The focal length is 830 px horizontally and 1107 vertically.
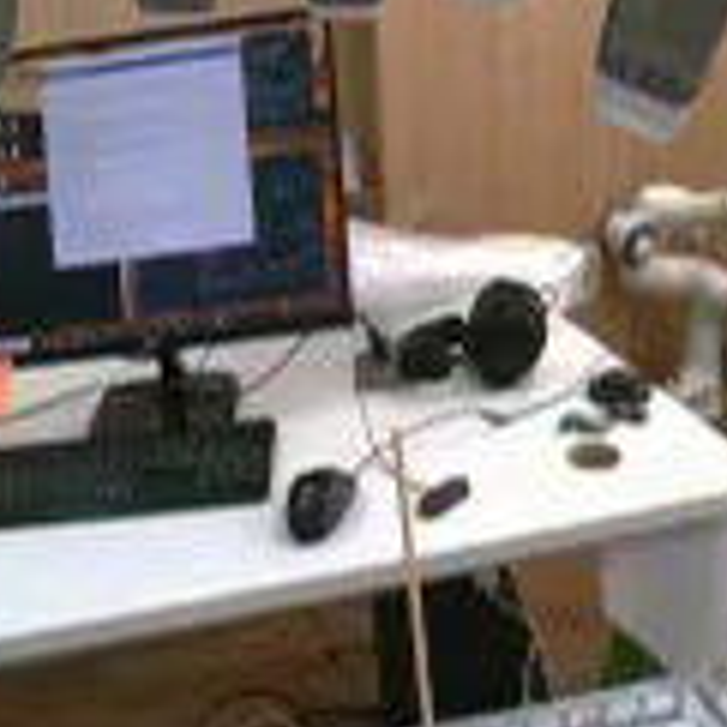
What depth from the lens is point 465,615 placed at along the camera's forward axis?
122.3 centimetres

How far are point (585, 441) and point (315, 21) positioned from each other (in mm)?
521

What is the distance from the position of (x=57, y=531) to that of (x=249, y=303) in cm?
33.6

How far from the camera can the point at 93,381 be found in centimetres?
125.0

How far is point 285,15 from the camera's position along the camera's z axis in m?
1.056

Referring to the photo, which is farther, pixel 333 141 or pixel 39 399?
pixel 39 399

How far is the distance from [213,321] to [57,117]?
0.295m

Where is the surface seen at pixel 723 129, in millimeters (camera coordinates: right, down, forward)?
(1231, -611, 2877)

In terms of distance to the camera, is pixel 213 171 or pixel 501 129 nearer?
pixel 213 171

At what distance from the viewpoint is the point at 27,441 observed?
3.607ft

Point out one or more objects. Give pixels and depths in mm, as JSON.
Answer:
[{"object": "desk", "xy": [39, 597], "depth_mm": 793}]

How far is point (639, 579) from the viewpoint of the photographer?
2.986 feet

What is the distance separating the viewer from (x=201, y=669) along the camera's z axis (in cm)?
186.9

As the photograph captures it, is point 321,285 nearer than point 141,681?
Yes

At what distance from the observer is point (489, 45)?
2.592 metres

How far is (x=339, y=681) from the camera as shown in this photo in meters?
1.799

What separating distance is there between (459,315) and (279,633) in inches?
37.36

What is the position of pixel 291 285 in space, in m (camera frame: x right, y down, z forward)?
(-0.098, -0.080, 1.094)
